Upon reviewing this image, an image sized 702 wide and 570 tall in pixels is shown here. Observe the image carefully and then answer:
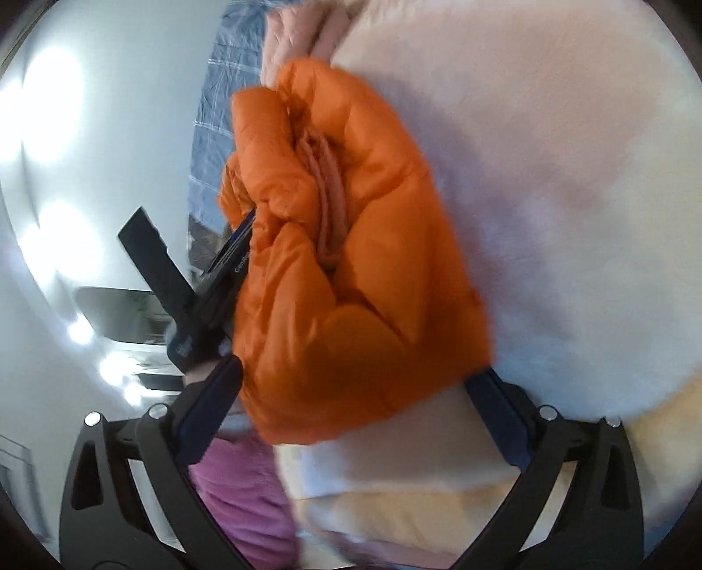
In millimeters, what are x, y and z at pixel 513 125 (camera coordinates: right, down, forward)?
(56, -55, 71)

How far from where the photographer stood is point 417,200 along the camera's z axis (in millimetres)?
91

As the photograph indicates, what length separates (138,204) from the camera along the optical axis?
1209 mm

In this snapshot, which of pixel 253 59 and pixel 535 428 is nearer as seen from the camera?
pixel 535 428

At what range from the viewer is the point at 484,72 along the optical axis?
7.5 cm

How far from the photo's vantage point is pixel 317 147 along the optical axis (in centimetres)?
13.1

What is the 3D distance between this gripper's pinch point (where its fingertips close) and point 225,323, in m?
0.10

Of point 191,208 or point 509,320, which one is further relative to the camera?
point 191,208

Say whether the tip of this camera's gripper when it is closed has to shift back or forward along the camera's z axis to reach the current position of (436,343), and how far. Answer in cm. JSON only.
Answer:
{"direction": "back", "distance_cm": 3.8}

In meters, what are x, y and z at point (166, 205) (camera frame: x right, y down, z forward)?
(-1.106, -0.448, 1.278)

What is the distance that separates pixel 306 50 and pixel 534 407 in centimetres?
44.7

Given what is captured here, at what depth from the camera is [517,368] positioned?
3.10 inches

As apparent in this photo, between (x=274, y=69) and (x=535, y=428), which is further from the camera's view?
(x=274, y=69)

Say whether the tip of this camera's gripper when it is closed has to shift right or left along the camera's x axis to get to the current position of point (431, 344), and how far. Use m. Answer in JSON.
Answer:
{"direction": "right", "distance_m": 0.026}

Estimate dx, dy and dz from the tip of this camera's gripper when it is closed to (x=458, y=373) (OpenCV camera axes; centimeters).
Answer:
(3.8, -0.2, -3.8)

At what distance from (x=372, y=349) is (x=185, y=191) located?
1579mm

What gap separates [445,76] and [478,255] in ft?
0.28

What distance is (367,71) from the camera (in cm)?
15.6

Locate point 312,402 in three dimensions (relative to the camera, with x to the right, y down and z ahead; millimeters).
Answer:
(-16, 45, 94)

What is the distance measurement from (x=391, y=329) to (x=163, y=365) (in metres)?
3.88

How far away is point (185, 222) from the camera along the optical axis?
4.566 ft

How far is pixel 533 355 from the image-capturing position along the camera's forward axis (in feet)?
0.24

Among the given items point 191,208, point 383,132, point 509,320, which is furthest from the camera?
point 191,208

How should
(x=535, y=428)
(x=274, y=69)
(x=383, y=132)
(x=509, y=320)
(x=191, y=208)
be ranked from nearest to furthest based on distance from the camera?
(x=535, y=428), (x=509, y=320), (x=383, y=132), (x=274, y=69), (x=191, y=208)

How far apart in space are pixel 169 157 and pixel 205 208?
374 millimetres

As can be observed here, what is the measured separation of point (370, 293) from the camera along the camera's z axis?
84mm

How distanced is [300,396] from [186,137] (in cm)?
145.0
